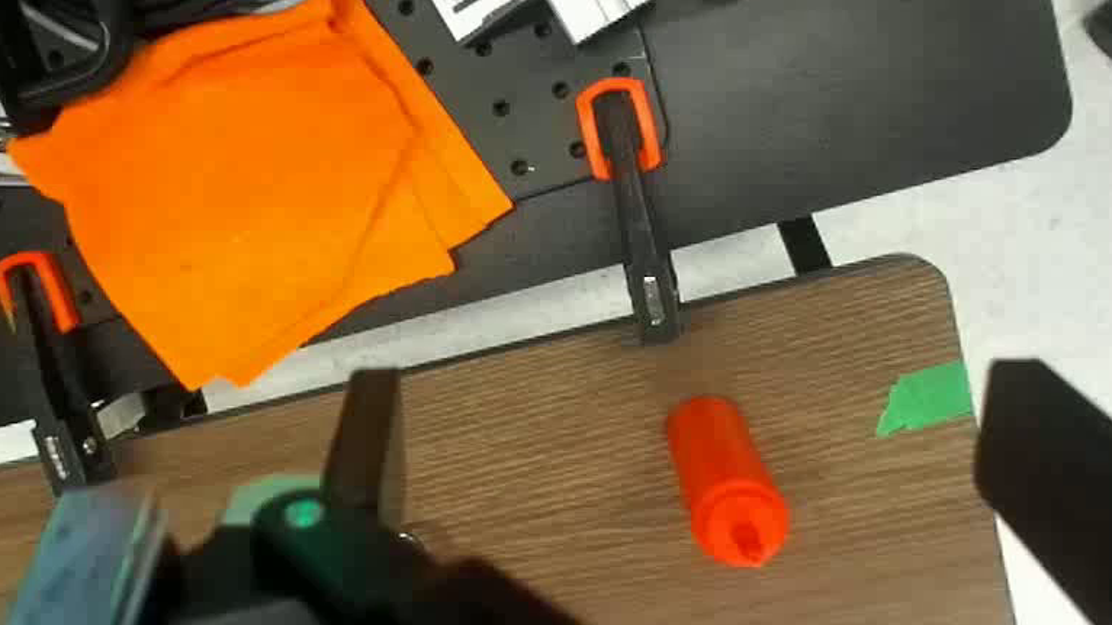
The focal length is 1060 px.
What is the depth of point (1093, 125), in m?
1.092
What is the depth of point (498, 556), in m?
0.494
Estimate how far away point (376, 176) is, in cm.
43.0
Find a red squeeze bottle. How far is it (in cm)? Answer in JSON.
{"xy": [728, 489], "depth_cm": 38.2}
